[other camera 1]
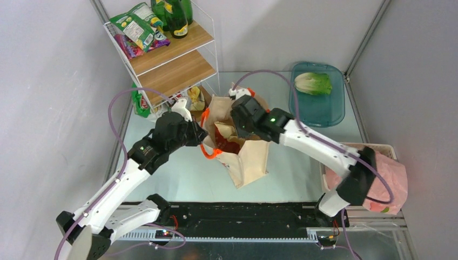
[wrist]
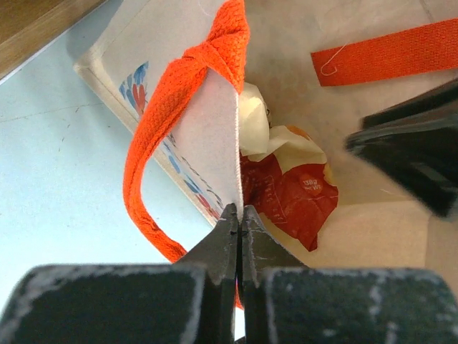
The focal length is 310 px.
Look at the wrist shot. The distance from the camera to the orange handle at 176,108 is 14 centimeters.
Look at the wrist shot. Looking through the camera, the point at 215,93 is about 13 centimeters away.
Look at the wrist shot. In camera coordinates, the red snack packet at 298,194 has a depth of 32 centimeters.
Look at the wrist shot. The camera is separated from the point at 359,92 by 31 centimeters.
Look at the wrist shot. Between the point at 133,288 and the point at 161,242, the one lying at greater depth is the point at 161,242.
